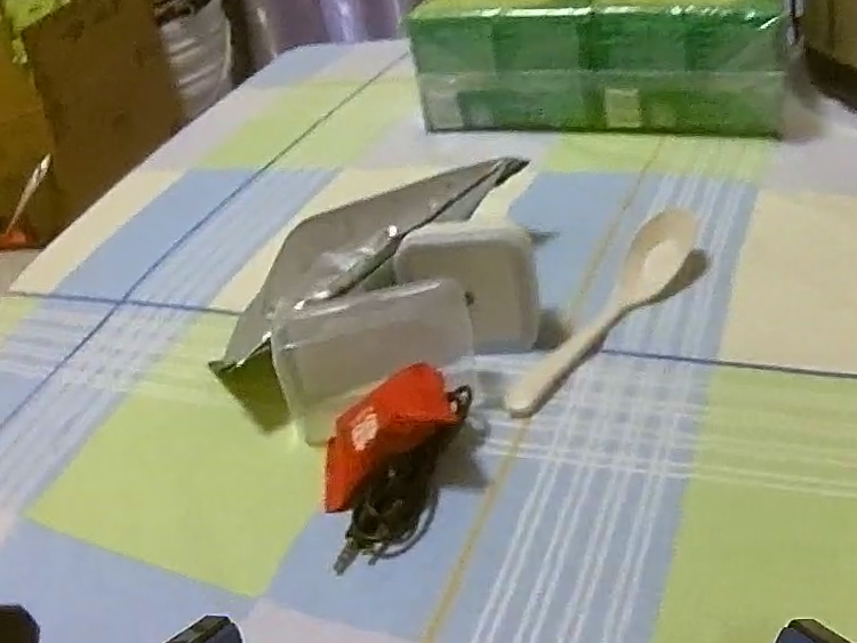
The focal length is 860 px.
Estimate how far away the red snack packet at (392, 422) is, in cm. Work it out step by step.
Real size ≈ 6.2 cm
Opposite edges: (326, 475), (443, 383)
Size in the image = √((443 - 326)² + (475 - 383)²) = 149 px
Distance = focal length · real size / size in the image = 860 · 6.2 / 149 = 35.8 cm
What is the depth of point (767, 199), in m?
0.479
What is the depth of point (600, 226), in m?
0.475
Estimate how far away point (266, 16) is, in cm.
158.2
